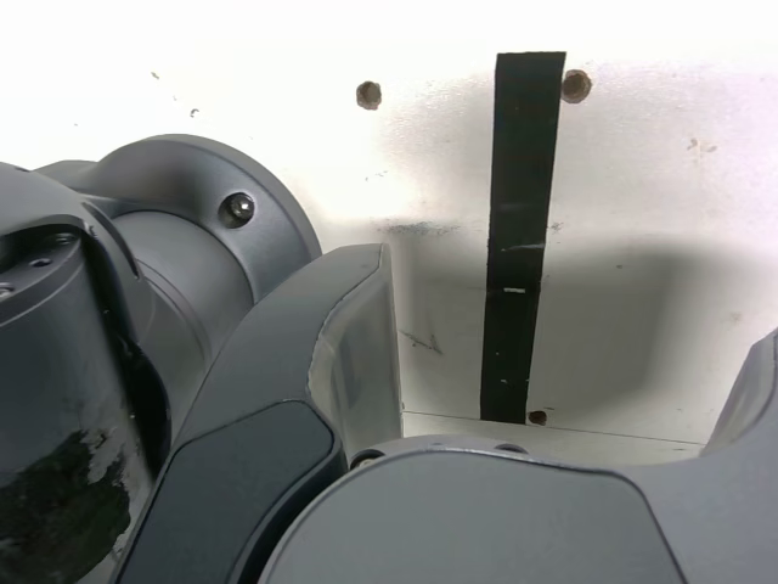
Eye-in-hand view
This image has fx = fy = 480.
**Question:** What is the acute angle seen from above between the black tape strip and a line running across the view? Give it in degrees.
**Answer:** about 86°

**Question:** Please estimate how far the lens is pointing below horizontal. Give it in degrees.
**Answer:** about 58°

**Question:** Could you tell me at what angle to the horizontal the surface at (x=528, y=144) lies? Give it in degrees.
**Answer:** about 0°

